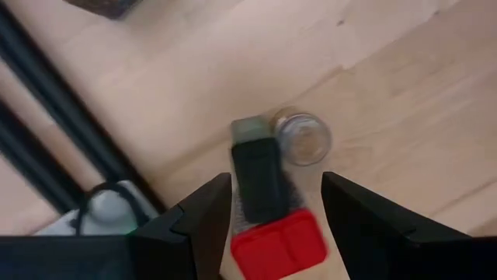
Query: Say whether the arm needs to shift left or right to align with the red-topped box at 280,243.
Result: right
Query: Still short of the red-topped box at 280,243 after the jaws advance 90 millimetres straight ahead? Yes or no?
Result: no
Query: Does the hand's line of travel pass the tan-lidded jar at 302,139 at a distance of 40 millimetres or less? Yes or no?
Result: yes
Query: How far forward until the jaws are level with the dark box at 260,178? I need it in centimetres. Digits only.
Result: 4.5
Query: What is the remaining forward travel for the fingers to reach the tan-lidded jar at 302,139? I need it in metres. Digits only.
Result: 0.077
